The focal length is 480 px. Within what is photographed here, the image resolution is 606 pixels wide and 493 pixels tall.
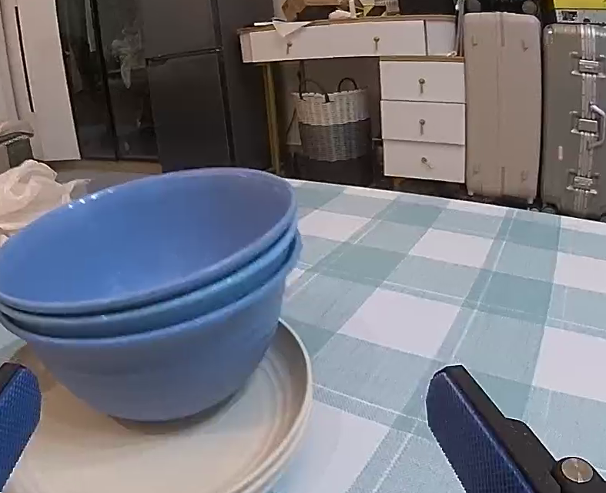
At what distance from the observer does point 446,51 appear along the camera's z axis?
2064 millimetres

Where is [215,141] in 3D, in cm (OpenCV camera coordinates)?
(-49.1, -60.4, 263.5)

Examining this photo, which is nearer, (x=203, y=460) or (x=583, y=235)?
(x=203, y=460)

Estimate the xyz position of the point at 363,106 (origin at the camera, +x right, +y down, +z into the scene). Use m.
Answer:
(0.326, -0.721, 2.384)

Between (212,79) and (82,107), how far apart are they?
1.42 m

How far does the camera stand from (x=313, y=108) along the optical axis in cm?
235.3

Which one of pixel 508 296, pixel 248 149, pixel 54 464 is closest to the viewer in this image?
pixel 54 464

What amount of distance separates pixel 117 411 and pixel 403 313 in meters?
0.27

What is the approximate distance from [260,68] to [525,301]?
2.46m

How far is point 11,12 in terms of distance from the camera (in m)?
3.09

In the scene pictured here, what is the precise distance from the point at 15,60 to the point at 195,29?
6.857 ft

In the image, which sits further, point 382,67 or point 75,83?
point 75,83

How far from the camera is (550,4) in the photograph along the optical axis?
1.76 m

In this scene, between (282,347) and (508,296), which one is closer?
(282,347)

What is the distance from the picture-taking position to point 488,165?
6.854 feet

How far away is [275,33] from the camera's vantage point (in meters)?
2.27

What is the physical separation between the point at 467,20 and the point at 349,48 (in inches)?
23.61

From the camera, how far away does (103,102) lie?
10.233 ft

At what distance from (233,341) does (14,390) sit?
150mm

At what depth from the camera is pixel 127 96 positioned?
9.854 feet

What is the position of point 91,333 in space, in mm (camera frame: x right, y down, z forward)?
(-92, 39, 190)

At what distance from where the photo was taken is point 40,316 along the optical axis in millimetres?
189

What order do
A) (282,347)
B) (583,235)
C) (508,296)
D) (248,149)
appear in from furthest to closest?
1. (248,149)
2. (583,235)
3. (508,296)
4. (282,347)
